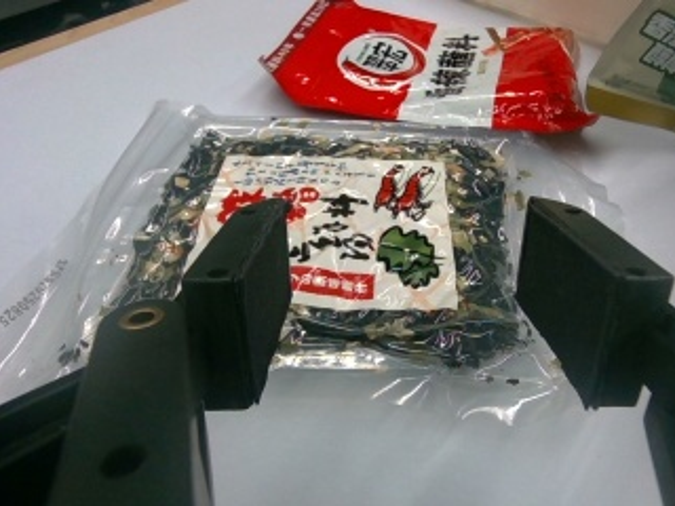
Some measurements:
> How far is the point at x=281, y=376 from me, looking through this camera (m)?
0.185 metres.
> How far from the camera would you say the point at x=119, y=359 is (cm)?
6.9 centimetres.
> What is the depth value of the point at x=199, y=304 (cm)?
7.9 centimetres.
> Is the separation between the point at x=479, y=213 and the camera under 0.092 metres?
No.
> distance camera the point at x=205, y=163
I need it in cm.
25.6 centimetres.
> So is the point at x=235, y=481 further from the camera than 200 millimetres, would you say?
No.
